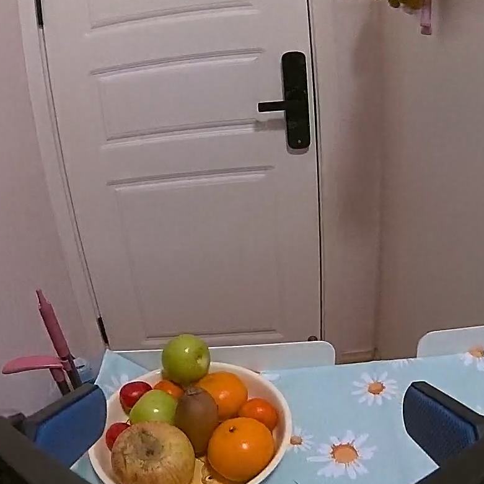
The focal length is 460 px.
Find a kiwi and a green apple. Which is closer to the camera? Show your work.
Kiwi: at (198, 409), depth ≈ 41.2 cm
Green apple: at (184, 356), depth ≈ 48.0 cm
Depths: 41.2 < 48.0
Answer: kiwi
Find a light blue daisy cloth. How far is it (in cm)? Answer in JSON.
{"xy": [352, 454], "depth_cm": 43.3}
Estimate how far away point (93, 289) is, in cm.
151.8
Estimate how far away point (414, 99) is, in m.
0.949
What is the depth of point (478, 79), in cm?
63.0
